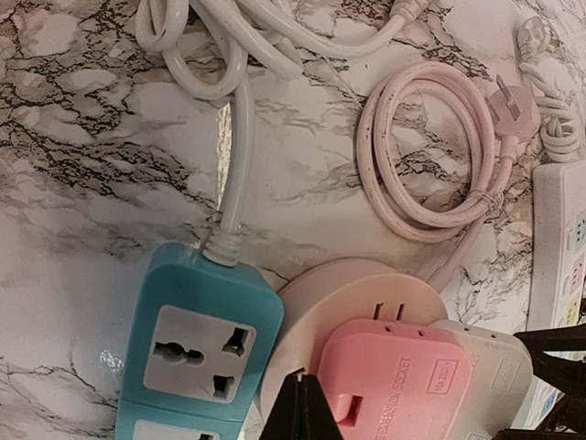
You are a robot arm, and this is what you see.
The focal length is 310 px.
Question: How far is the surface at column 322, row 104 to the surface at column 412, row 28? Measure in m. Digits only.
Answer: 0.081

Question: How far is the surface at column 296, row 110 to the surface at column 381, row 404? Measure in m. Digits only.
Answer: 0.122

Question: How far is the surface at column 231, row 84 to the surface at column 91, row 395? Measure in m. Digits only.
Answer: 0.151

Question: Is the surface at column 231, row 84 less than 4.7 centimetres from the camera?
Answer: No.

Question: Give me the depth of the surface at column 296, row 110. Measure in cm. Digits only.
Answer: 12.8

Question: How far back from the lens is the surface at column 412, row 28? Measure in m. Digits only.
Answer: 0.145

